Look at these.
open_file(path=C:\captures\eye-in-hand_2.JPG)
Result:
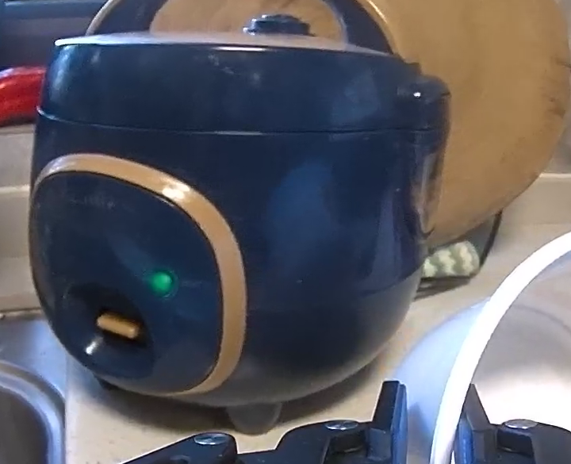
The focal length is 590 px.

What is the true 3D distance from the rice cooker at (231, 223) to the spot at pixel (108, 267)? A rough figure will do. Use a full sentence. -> The distance from the rice cooker at (231, 223) to the spot at pixel (108, 267) is 6 centimetres.
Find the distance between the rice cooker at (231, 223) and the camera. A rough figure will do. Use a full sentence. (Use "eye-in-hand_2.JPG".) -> From where the picture was taken, the rice cooker at (231, 223) is about 22 centimetres away.
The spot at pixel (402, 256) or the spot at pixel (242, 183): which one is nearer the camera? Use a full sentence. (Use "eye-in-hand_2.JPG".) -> Between the spot at pixel (402, 256) and the spot at pixel (242, 183), the one closer to the camera is the spot at pixel (242, 183).
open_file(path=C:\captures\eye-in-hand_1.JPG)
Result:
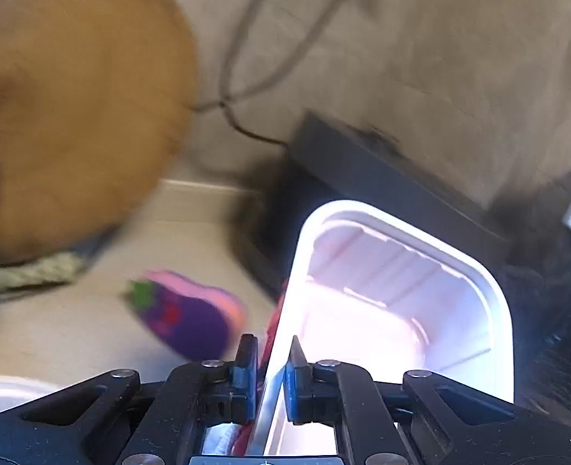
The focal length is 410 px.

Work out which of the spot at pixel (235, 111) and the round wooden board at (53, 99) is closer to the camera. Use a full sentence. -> Between the round wooden board at (53, 99) and the spot at pixel (235, 111), the nearer to the camera turns out to be the round wooden board at (53, 99).
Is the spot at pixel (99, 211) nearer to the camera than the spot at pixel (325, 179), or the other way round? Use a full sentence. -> Between the spot at pixel (325, 179) and the spot at pixel (99, 211), the one that comes first in depth is the spot at pixel (99, 211).
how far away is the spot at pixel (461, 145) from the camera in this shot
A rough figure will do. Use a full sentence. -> Looking through the camera, the spot at pixel (461, 145) is about 67 centimetres away.
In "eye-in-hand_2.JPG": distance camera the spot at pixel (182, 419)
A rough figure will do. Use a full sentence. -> Seen from the camera, the spot at pixel (182, 419) lies at a depth of 30 centimetres.
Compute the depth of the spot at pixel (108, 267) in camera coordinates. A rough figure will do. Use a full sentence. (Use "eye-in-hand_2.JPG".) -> In camera coordinates, the spot at pixel (108, 267) has a depth of 24 centimetres.
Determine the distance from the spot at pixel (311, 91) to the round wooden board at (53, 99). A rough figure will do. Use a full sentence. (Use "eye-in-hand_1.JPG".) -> The direct distance between the spot at pixel (311, 91) and the round wooden board at (53, 99) works out to 45 centimetres.
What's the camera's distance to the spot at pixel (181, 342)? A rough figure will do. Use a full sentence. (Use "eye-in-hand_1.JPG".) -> Seen from the camera, the spot at pixel (181, 342) lies at a depth of 36 centimetres.
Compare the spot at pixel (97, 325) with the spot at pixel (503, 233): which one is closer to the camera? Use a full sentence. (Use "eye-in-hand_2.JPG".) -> Between the spot at pixel (97, 325) and the spot at pixel (503, 233), the one more in the foreground is the spot at pixel (97, 325).
